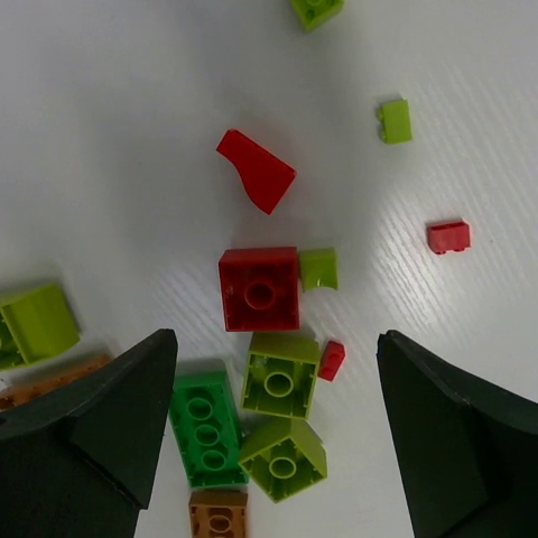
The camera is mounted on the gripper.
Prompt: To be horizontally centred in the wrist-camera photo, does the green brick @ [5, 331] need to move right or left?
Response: right

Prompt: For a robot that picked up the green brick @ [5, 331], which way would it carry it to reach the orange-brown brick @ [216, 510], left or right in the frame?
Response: right

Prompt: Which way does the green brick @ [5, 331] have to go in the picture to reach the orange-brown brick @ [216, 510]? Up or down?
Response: down

